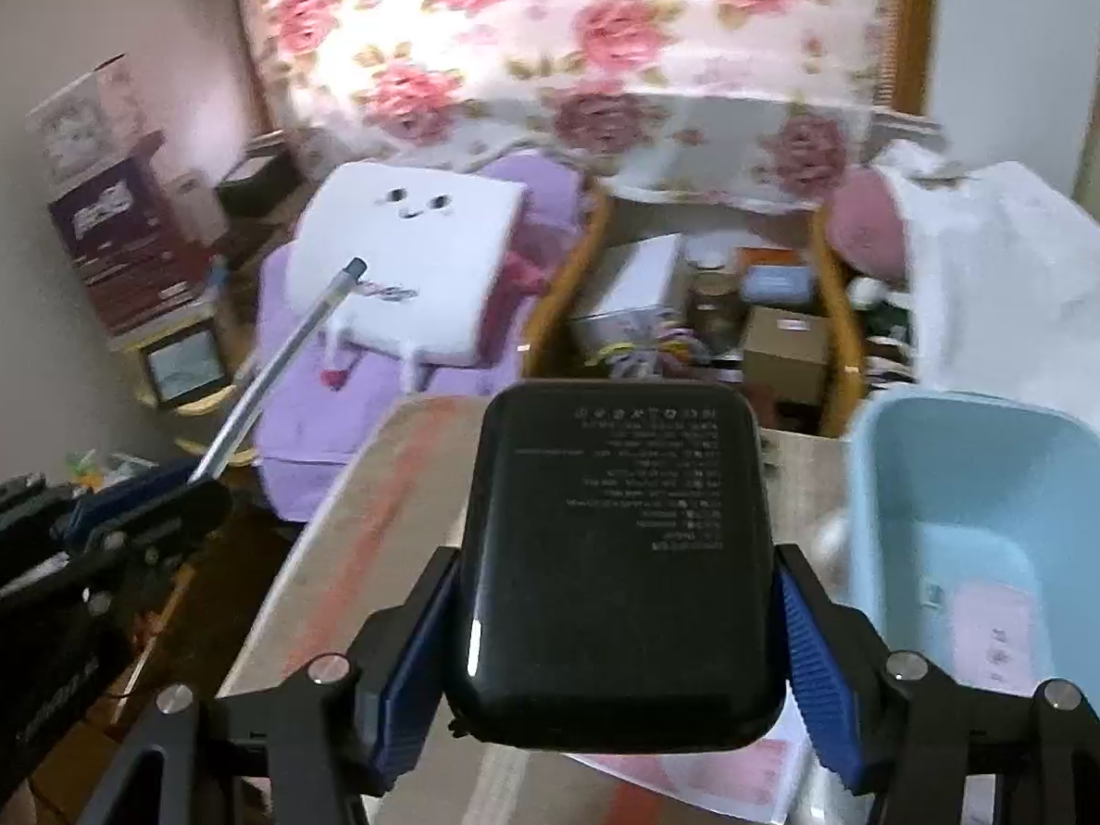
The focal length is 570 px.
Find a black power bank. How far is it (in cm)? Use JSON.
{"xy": [616, 611], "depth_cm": 9.3}
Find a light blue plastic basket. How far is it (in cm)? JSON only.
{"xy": [1011, 494], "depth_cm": 42.8}
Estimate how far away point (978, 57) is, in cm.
76.3
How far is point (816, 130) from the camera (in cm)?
91.7
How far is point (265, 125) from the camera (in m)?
1.107
